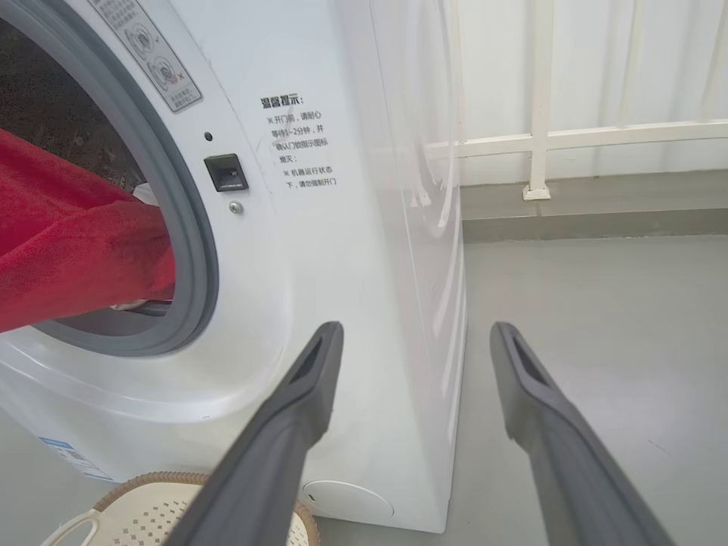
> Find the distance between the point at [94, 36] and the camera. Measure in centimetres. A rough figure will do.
I'd estimate 23 cm.
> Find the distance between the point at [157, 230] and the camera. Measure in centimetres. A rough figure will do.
I'd estimate 36 cm.
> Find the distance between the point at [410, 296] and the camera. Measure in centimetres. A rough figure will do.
I'd estimate 28 cm.
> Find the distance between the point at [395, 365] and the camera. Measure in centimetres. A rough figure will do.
I'd estimate 28 cm.
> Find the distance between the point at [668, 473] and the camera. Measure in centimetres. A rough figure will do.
I'd estimate 43 cm.
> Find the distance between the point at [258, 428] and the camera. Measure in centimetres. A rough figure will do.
I'd estimate 7 cm.
